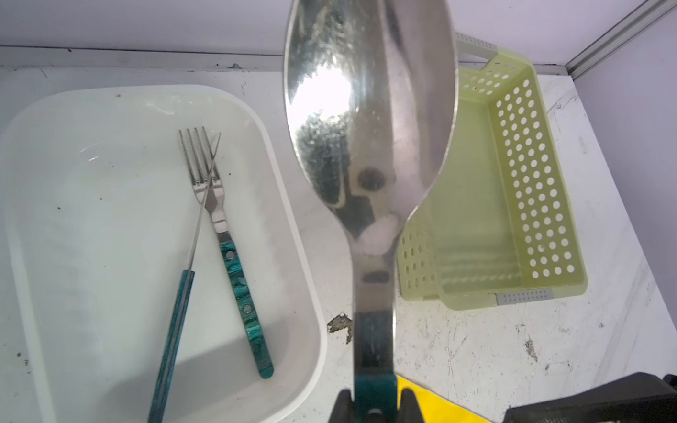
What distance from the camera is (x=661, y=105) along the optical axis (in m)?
0.509

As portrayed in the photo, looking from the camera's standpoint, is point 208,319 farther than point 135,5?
No

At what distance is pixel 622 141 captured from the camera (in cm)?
56.8

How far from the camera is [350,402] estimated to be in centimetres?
8.5

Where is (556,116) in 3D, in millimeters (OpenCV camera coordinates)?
(390, -159, 540)

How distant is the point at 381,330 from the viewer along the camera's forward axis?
0.087 metres

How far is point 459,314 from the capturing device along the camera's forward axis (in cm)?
36.4

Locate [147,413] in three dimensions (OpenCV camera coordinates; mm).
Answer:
(-139, 140, 253)

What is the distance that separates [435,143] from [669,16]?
726mm

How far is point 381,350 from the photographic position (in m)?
0.087

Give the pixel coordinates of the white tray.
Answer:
(51, 291)

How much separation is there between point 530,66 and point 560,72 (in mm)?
279

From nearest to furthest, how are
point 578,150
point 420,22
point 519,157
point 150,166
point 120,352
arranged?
1. point 420,22
2. point 120,352
3. point 150,166
4. point 519,157
5. point 578,150

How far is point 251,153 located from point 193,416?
8.16 inches

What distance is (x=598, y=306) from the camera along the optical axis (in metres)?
0.441

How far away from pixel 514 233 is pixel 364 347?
0.412 meters

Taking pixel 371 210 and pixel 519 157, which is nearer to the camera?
pixel 371 210

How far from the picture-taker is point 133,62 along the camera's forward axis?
34.9cm
